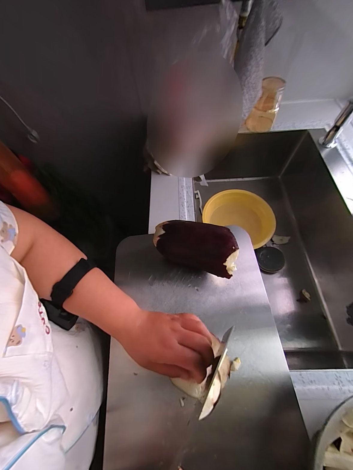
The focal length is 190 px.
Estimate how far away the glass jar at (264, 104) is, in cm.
55.7
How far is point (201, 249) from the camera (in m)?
0.345
